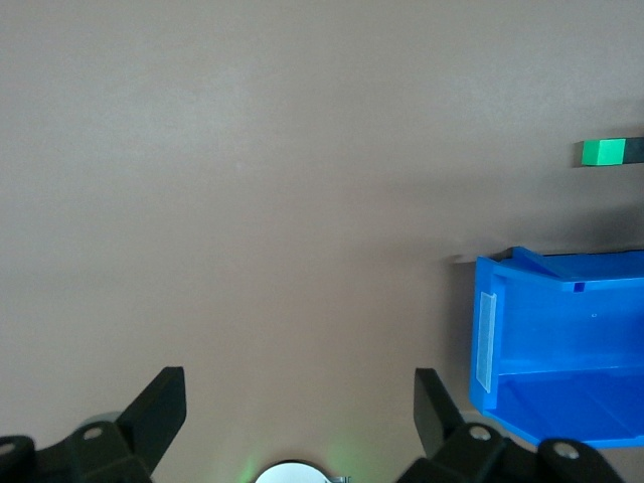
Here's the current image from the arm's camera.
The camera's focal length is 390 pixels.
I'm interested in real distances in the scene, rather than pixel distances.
- How distant is pixel [573, 358] from pixel [39, 55]?
- 36.4 in
- Depth estimate for pixel [366, 229], please.
- 23.1 in
- How far from the camera would you say pixel [378, 249] is?
- 23.4 in
- Pixel [215, 128] is how far from the camera?
- 21.7 in
- Which sits further from the lens, pixel [573, 358] or pixel [418, 90]?
- Pixel [573, 358]
- What's the distance from my viewpoint to pixel [39, 55]?
- 20.7 in
- What distance separates pixel [366, 229] from pixel [215, 128]?
- 10.3 in
